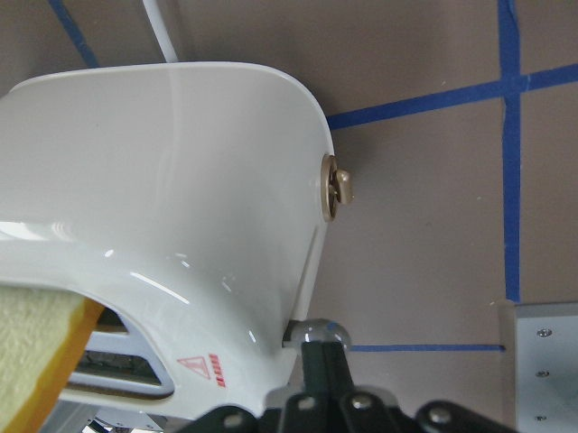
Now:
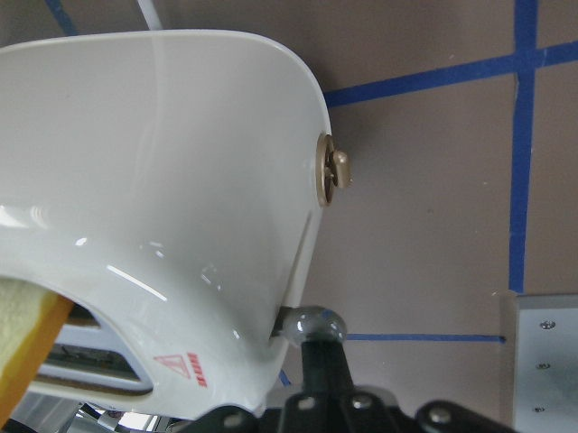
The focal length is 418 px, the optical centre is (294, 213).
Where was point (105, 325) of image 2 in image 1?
[133, 329]
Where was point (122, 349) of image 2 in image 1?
[147, 353]
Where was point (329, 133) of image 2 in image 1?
[332, 153]
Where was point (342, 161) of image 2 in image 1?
[345, 179]
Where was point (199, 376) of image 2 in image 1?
[218, 377]
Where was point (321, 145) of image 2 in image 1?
[325, 165]
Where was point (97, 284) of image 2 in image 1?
[131, 292]
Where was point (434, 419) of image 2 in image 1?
on the gripper
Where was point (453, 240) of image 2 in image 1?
[451, 252]
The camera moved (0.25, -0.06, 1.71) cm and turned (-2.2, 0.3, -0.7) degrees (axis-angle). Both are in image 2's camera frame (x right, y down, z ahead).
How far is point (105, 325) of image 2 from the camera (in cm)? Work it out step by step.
Same point in image 1: (133, 329)
Lens distortion: small
Without the rotation = (133, 329) rotated by (2.2, -0.3, 0.7) degrees = (131, 310)
Shift in x = 131 − 105 = 26 px
Pixels from centre = 131 − 294 = -163 px
Depth = (focal length × move right − pixels from centre × move ahead) ÷ shift = (418 × 0.25 − (-163) × 1.71) ÷ 26 = (104.5 − (-278.73)) ÷ 26 = 383.23 ÷ 26 = 14.7 cm
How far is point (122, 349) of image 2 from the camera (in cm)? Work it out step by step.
Same point in image 1: (147, 353)
Lens distortion: small
Without the rotation = (147, 353) rotated by (2.2, -0.3, 0.7) degrees = (145, 334)
Shift in x = 145 − 122 = 23 px
Pixels from centre = 145 − 294 = -149 px
Depth = (focal length × move right − pixels from centre × move ahead) ÷ shift = (418 × 0.25 − (-149) × 1.71) ÷ 23 = (104.5 − (-254.79)) ÷ 23 = 359.29 ÷ 23 = 15.6 cm
